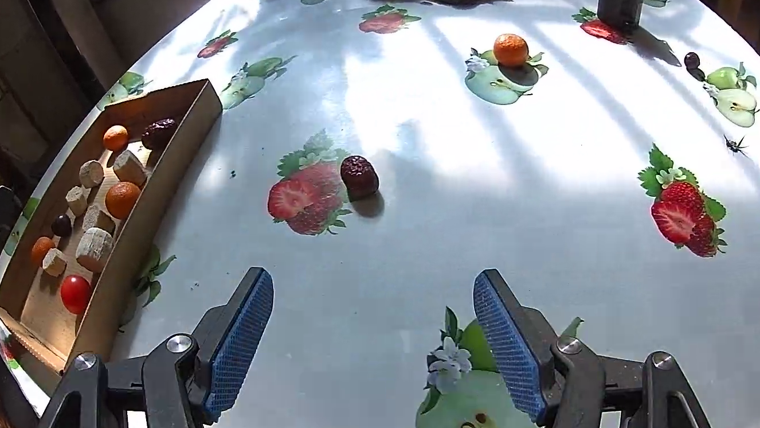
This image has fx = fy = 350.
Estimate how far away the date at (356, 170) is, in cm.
22.3
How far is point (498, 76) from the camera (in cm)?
28.7
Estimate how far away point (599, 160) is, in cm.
20.8
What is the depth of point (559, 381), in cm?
6.3
